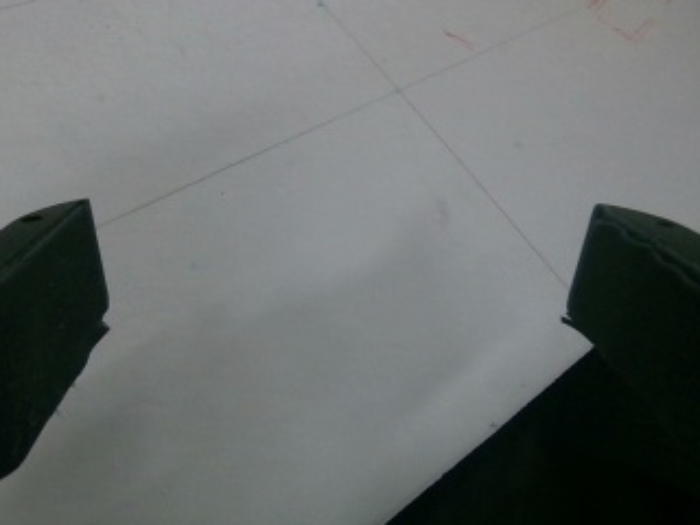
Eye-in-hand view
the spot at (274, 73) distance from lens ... 16.7 cm.
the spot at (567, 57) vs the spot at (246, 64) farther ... The spot at (567, 57).
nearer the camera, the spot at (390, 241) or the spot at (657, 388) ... The spot at (657, 388).
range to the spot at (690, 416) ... 7.0 cm.
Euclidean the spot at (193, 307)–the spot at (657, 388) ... 10.2 cm.
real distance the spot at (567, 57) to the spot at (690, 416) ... 17.8 cm.
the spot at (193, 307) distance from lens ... 12.5 cm.
